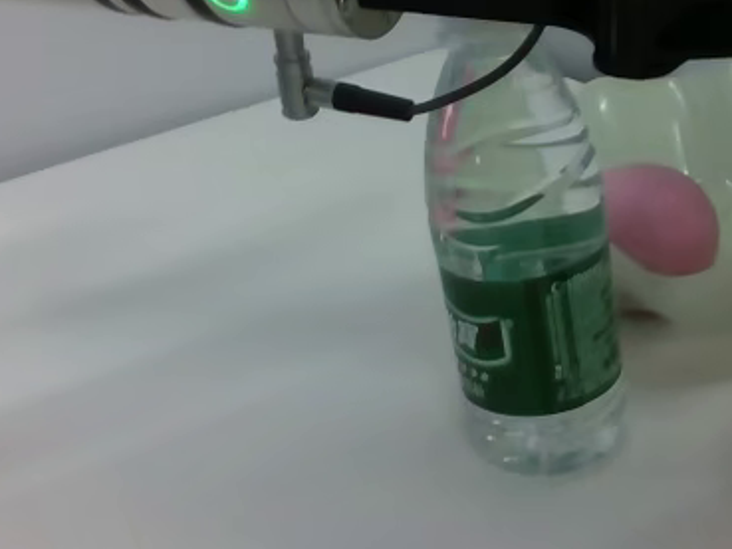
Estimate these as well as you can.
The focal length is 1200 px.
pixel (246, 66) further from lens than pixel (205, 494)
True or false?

true

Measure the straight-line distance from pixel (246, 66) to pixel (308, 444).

~46.3 centimetres

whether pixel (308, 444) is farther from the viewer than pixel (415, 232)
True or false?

false

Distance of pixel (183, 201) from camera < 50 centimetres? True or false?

false

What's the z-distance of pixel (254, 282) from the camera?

Looks like 61.6 centimetres.

